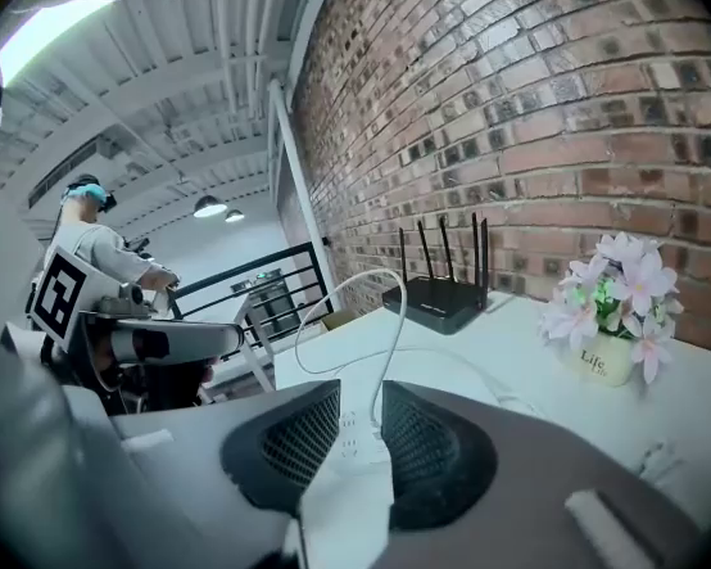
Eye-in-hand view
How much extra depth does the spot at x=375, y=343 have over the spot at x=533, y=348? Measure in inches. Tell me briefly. Looks like 6.8 inches.
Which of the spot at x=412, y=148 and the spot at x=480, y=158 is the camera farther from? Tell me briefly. I think the spot at x=412, y=148.
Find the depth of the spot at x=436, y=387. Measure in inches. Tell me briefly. About 10.5 inches.
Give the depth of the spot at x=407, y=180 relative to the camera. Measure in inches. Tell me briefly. It's about 25.0 inches away.
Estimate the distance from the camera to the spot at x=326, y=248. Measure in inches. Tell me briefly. The spot at x=326, y=248 sits about 73.7 inches away.
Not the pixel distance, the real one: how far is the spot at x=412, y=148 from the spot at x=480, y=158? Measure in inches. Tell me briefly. Estimated: 10.0 inches.
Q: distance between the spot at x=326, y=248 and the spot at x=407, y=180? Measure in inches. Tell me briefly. It comes to 52.1 inches.
